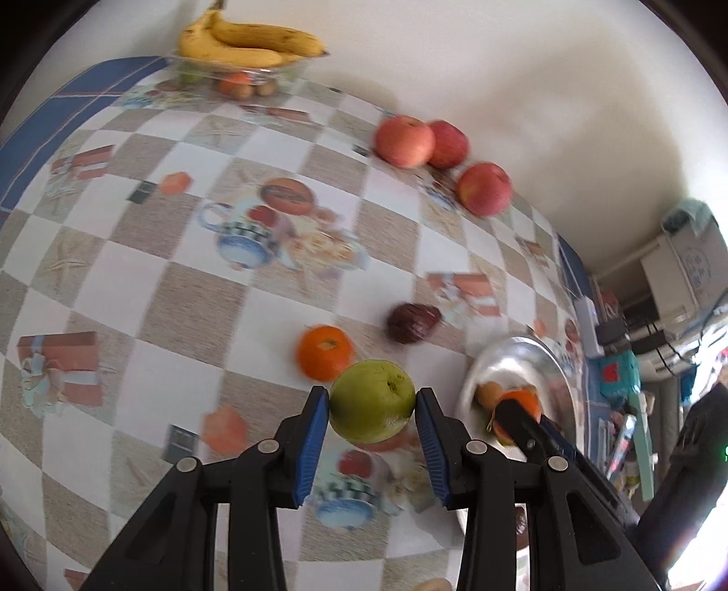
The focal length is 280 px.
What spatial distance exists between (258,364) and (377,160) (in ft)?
0.88

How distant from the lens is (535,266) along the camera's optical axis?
38.7 centimetres

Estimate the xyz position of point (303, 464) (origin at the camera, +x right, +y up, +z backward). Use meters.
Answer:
(-0.019, -0.042, -0.072)

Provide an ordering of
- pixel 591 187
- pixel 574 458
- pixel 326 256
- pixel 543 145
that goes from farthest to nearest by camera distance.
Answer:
pixel 591 187 > pixel 543 145 > pixel 326 256 > pixel 574 458

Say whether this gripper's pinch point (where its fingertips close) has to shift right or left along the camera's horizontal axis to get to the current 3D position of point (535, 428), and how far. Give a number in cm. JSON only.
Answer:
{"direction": "right", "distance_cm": 9.4}

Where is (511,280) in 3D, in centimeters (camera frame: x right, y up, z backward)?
(18.4, 5.1, -32.4)

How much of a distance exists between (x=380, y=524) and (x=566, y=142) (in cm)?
61.9

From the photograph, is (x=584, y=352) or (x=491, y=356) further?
(x=584, y=352)

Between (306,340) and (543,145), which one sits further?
(543,145)

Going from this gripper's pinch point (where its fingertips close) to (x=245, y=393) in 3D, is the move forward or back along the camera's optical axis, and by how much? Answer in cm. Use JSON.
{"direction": "forward", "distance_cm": 3.0}

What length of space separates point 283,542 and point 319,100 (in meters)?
0.49

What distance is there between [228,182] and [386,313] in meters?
0.18

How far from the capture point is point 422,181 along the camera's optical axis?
0.33 meters

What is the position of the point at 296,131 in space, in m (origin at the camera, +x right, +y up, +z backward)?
(-0.082, 0.214, -0.256)

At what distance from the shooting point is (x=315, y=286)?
209mm

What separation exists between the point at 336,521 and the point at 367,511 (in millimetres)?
24

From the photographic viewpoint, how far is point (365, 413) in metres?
0.11

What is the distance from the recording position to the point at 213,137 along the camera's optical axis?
0.674 feet

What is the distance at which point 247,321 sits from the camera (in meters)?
0.18

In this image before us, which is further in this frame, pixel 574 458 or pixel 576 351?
pixel 576 351

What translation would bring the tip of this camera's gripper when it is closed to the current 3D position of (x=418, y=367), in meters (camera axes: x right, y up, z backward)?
(0.041, -0.004, -0.097)

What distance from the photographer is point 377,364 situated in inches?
4.59

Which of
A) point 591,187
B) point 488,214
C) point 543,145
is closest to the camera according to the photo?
point 488,214

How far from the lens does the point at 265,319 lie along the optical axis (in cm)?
18.4

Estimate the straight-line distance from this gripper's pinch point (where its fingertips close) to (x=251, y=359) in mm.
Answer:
87

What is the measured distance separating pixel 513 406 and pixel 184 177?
311 mm

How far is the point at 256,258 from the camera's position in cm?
19.4
